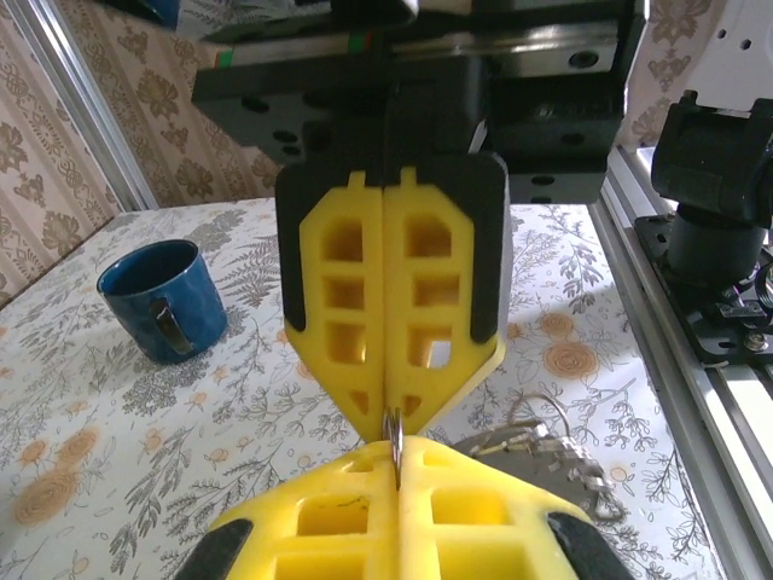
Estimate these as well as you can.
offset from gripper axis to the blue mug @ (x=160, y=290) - 19.0 cm left; 9.4 cm down
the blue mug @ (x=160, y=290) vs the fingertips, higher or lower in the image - higher
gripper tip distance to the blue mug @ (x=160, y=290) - 34.5 cm
